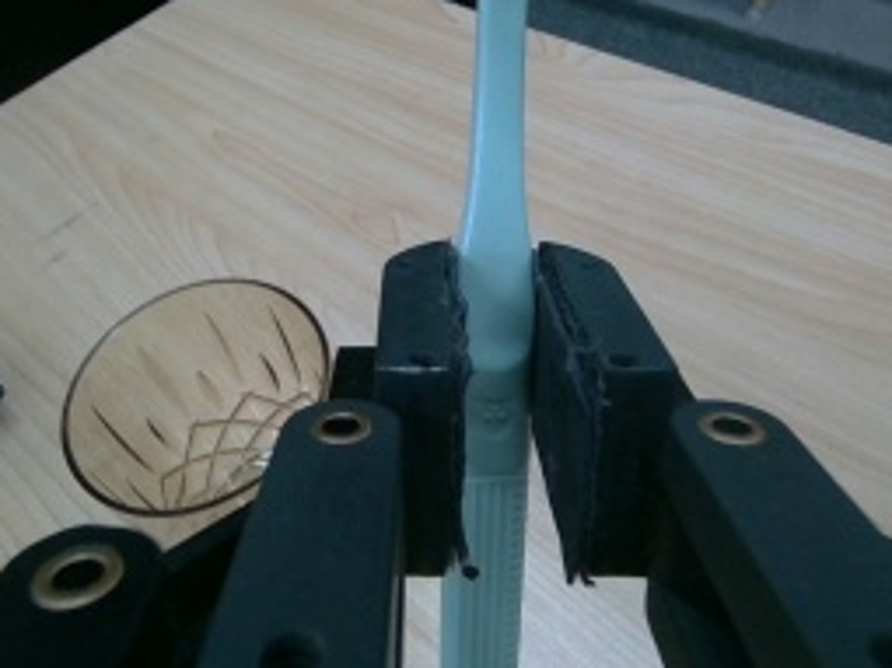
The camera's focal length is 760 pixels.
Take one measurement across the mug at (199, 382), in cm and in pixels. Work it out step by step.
Real span ≈ 7.5 cm
Edge pixels: (107, 502), (271, 289)
Span in the image = √((271 - 107)² + (502 - 289)²) = 269 px
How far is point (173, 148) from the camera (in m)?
0.45
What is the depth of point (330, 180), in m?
0.42
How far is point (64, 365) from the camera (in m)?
0.36
